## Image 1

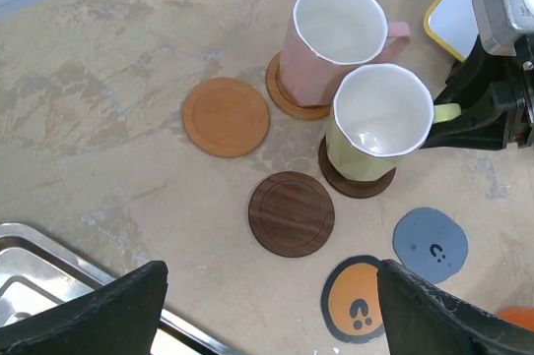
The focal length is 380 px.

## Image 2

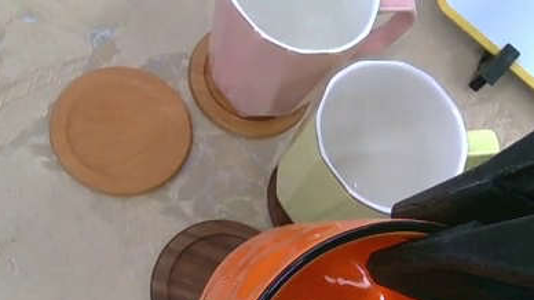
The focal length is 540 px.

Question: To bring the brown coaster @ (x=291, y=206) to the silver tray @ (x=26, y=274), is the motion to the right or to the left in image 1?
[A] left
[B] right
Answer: [A]

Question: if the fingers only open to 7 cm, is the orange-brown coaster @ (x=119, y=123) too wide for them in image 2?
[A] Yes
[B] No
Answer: [A]

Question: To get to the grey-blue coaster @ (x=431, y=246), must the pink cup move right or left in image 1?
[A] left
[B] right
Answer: [B]

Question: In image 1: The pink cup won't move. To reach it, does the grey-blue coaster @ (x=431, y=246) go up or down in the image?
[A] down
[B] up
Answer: [B]

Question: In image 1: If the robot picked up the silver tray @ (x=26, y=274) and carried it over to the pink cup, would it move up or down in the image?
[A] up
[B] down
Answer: [A]

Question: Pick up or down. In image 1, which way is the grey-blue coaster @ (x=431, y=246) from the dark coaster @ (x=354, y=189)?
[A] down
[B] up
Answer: [A]

